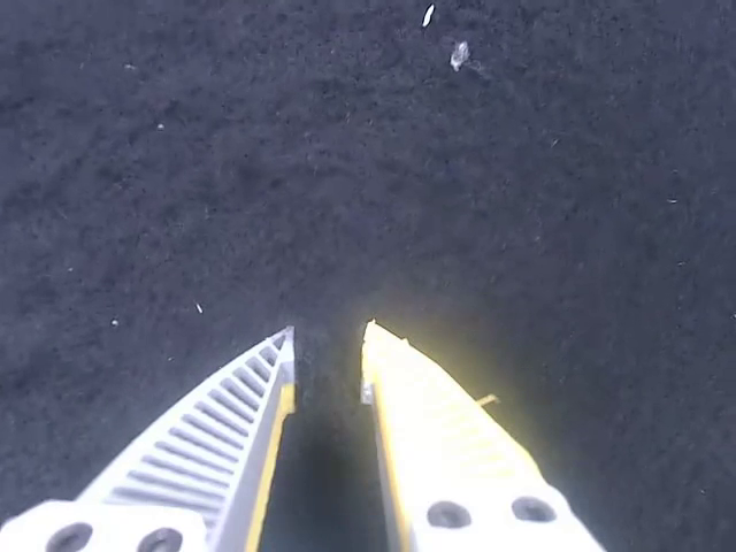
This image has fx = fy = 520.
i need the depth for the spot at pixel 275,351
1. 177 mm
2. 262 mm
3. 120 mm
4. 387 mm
3

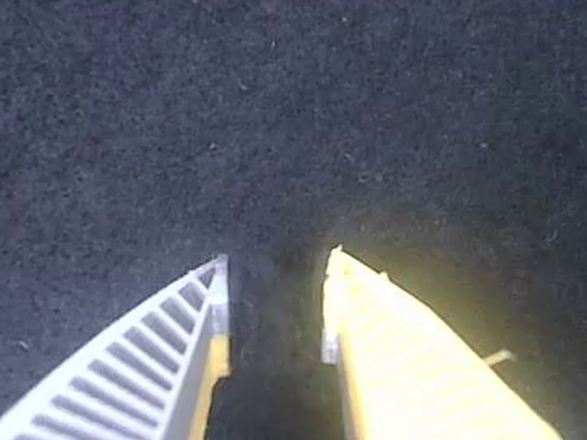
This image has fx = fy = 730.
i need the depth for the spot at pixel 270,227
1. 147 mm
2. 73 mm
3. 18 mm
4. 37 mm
1

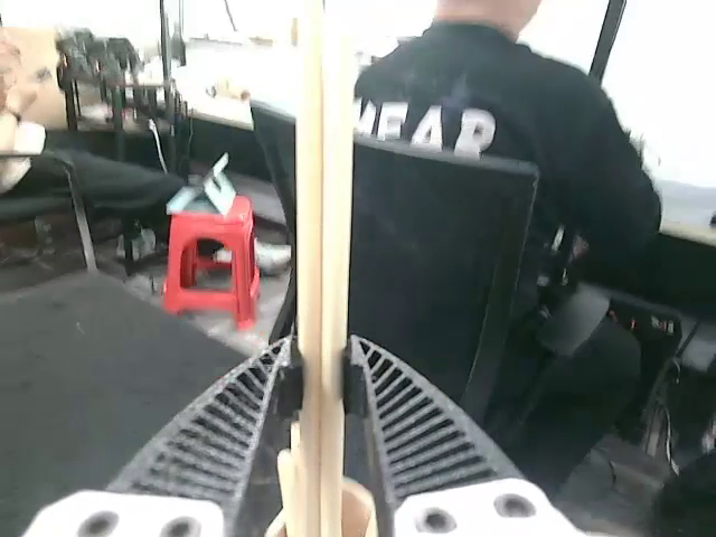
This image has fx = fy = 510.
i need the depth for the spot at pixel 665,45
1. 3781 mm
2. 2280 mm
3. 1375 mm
3

